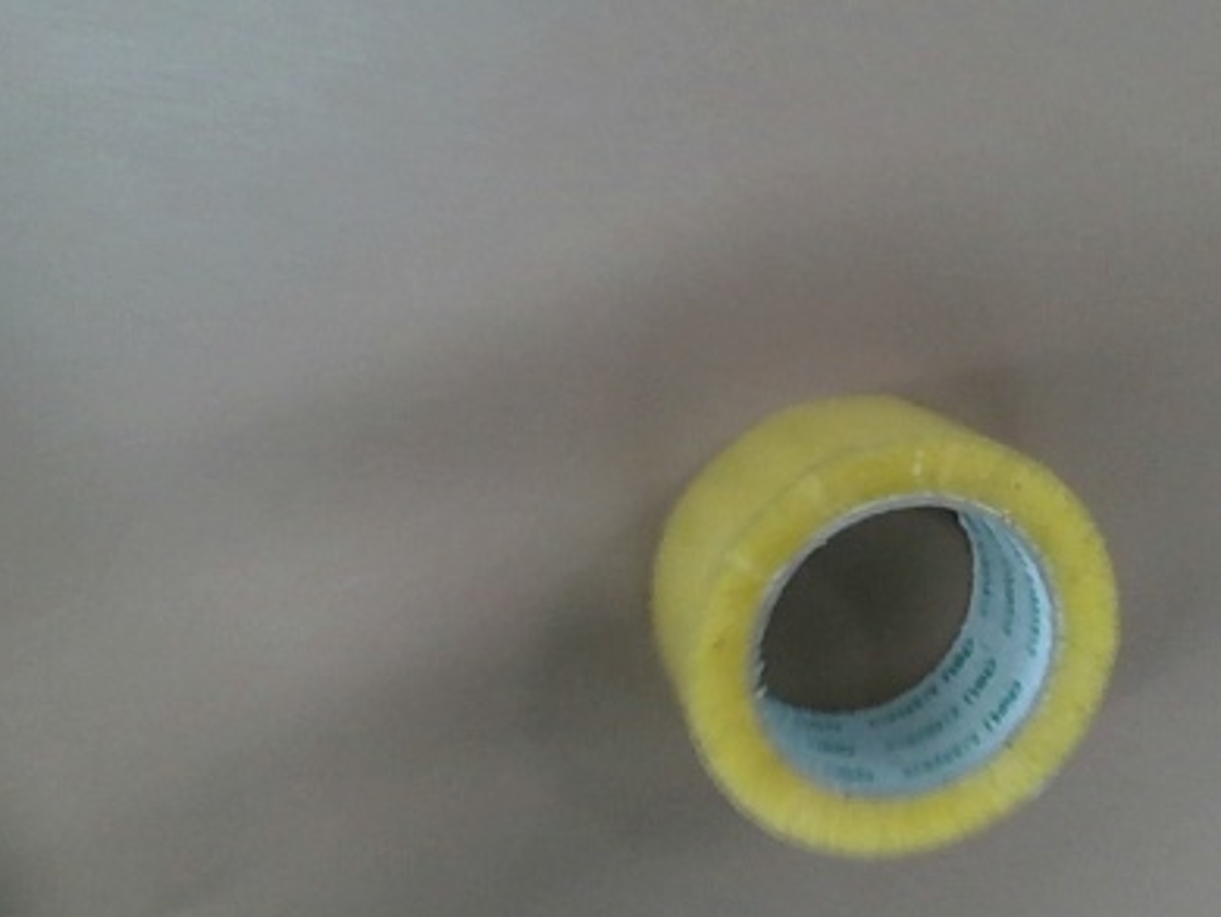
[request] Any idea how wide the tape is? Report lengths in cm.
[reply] 10.8
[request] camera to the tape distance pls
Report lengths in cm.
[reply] 31.8
